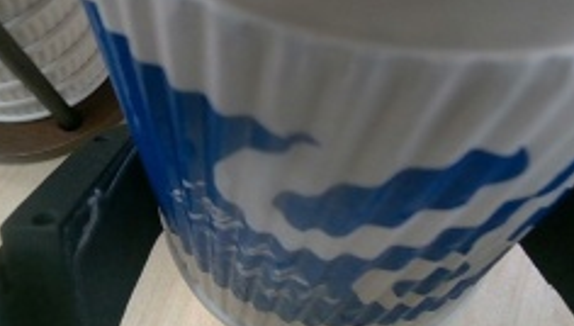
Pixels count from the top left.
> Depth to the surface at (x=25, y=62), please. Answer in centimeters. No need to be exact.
14 centimeters.
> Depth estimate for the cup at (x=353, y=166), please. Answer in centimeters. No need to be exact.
5 centimeters.
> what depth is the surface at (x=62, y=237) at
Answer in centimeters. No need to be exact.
7 centimeters.
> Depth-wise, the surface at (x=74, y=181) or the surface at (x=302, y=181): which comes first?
The surface at (x=302, y=181).
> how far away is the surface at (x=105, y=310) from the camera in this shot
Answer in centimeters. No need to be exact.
8 centimeters.
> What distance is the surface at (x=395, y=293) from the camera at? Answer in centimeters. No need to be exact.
7 centimeters.
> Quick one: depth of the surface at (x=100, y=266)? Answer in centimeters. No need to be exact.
7 centimeters.
